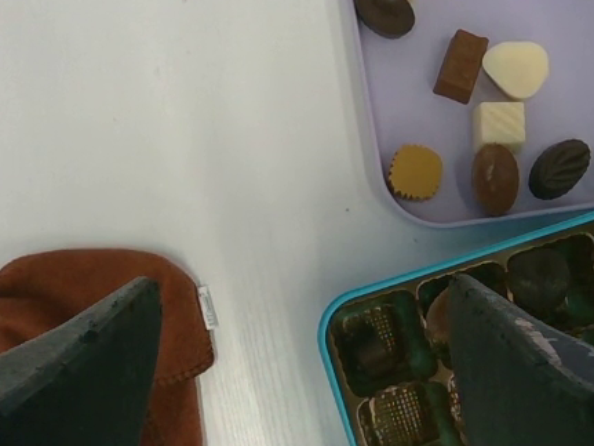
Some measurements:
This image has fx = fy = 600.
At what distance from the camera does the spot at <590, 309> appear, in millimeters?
285
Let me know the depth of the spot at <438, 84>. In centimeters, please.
32.4
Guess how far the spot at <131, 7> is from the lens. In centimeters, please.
35.9
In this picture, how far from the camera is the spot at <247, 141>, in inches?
13.4
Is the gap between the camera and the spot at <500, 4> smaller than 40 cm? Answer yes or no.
Yes.
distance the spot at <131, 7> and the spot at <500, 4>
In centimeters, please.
21.8
